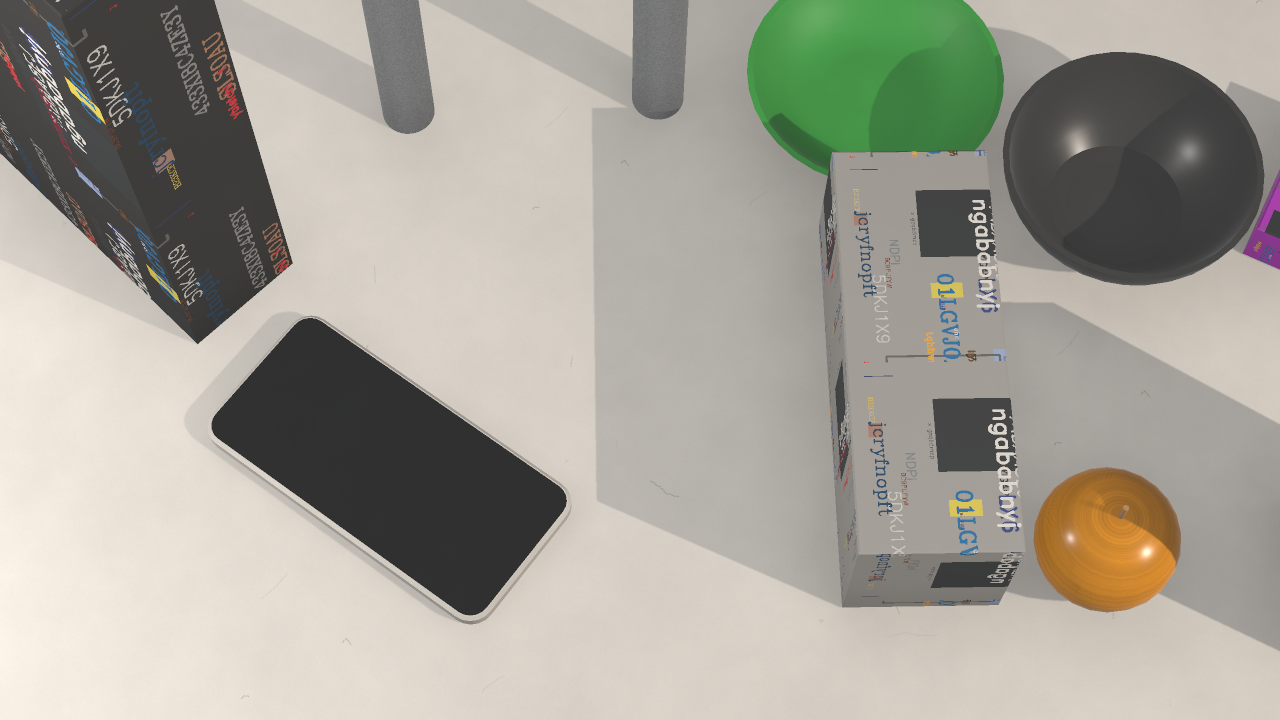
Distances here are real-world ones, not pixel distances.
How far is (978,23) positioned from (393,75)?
284 mm

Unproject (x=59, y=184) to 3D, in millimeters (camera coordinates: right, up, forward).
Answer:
(-263, 80, 981)

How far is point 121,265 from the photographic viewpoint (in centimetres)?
100.6

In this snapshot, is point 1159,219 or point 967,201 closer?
point 967,201

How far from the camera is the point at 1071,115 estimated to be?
3.400 ft

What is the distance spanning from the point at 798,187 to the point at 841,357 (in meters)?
0.129

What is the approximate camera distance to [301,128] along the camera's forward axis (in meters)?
1.050

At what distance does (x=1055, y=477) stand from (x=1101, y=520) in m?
0.070

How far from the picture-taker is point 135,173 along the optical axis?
860 mm

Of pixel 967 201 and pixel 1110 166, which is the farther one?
pixel 1110 166

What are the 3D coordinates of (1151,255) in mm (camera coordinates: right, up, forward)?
(241, 49, 1020)

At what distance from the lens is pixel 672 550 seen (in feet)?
3.155

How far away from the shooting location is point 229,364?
997mm

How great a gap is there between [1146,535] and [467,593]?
291 millimetres

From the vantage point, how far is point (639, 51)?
1006 mm

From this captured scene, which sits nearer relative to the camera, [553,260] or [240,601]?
[240,601]

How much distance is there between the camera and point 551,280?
1.017 meters
